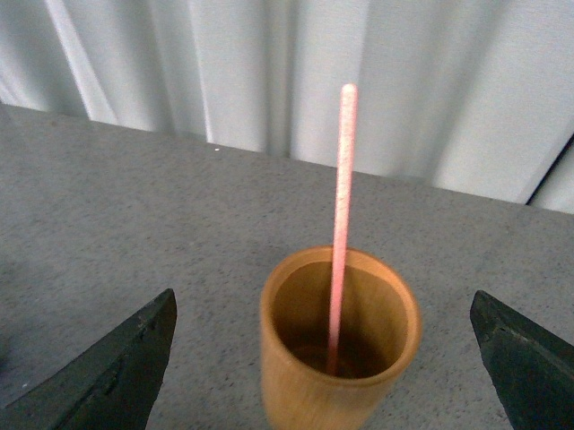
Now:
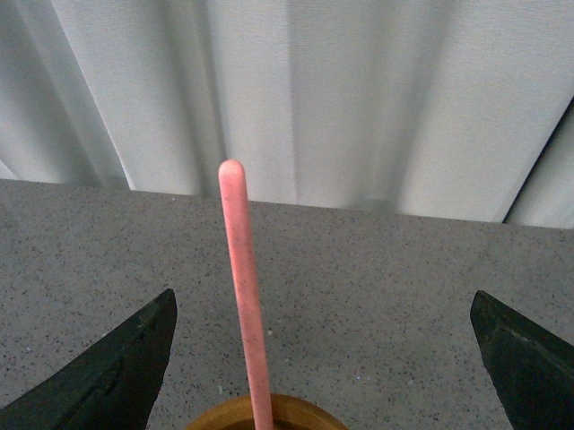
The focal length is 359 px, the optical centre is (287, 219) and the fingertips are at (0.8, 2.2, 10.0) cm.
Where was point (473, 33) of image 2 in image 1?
[516, 33]
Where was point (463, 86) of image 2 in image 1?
[503, 77]
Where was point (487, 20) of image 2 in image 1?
[529, 22]
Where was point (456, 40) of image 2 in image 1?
[502, 38]
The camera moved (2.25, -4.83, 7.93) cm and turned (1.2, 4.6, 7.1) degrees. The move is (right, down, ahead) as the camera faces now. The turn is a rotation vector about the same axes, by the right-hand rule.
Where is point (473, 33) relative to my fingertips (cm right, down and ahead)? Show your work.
Match in image 1: (516, 33)
Lens distortion: small
With the camera's turn undone = (516, 33) rotated by (-1.2, -4.6, -7.1) degrees = (453, 27)
Shift in x = 453 - 473 = -20 px
Pixels from centre = 453 - 287 = 166 px
Depth = (focal length × move right - pixels from centre × move ahead) / shift = (359 × 2.25 - 166 × 7.93) / (-20) = (807.75 - 1316.38) / (-20) = -508.63 / (-20) = 25.4 cm
Right of the camera ≈ 13.3 cm
Down from the camera ≈ -13.4 cm
Offset = (right, down, depth) - fingertips = (13.3, -13.4, 25.4) - (0.8, 2.2, 10.0) = (12.5, -15.6, 15.4) cm
If I closed now, would that point be between the fingertips? no
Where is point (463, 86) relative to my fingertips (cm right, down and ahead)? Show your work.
Match in image 1: (503, 77)
Lens distortion: small, but the point shifts too little to triangulate reliably
Estimated depth ≈ 29.0 cm
Right of the camera ≈ 14.4 cm
Down from the camera ≈ -10.9 cm
Offset = (right, down, depth) - fingertips = (14.4, -10.9, 29.0) - (0.8, 2.2, 10.0) = (13.6, -13.1, 19.0) cm
If I closed now, would that point be between the fingertips? no
